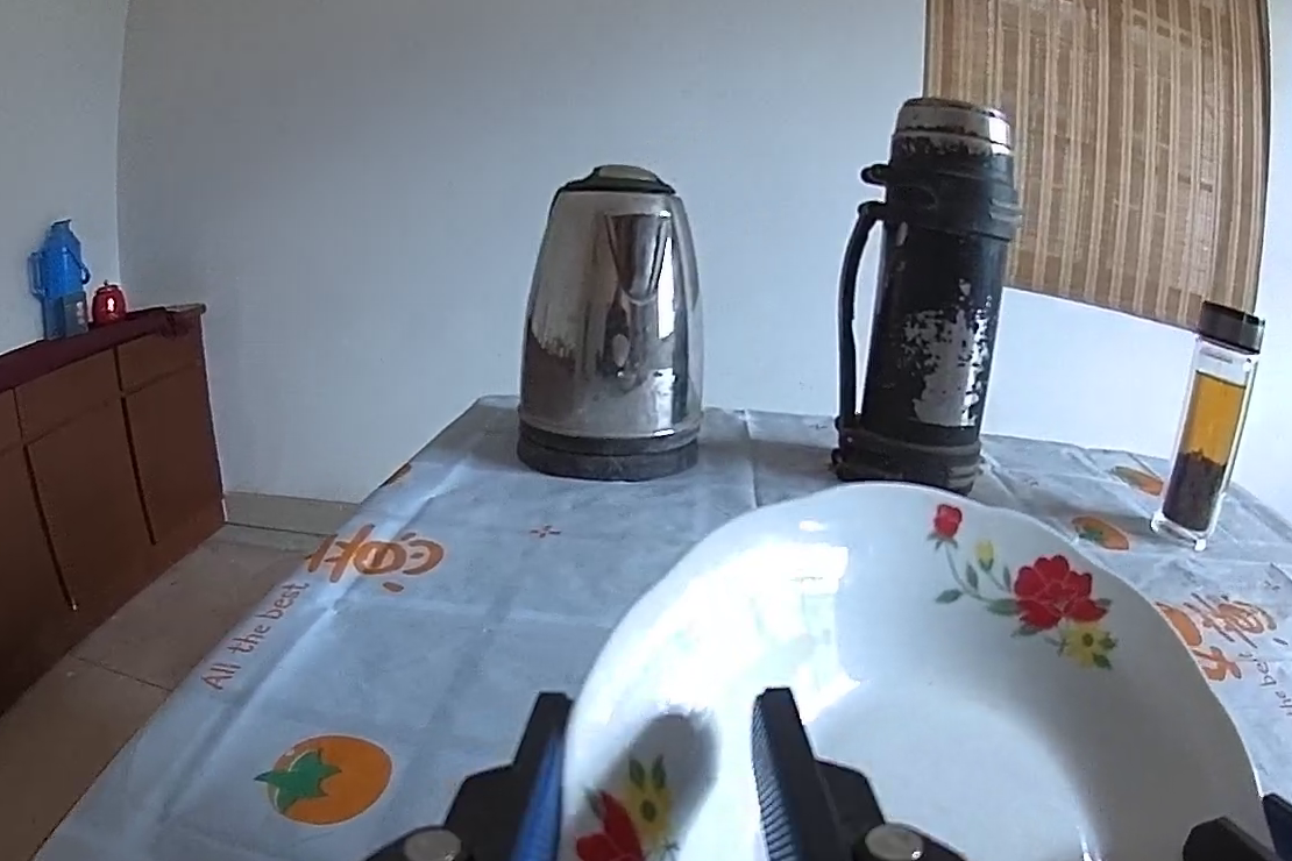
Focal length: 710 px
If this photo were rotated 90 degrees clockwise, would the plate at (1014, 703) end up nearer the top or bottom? bottom
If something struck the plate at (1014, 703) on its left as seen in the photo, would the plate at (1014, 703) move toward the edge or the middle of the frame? the edge
